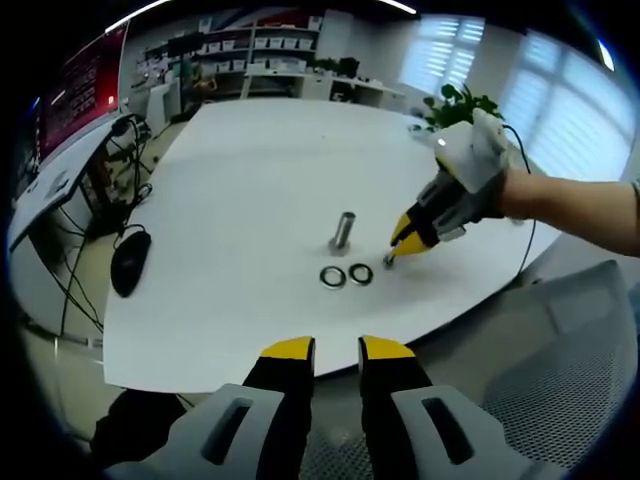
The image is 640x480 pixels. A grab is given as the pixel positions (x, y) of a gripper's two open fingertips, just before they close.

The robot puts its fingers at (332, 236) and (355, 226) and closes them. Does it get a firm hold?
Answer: Yes

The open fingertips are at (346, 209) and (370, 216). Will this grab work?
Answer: No

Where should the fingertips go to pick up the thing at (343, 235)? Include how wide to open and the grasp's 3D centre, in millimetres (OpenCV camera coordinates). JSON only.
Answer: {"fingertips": [[330, 227], [357, 235]], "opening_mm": 40, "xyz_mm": [16, -17, 298]}

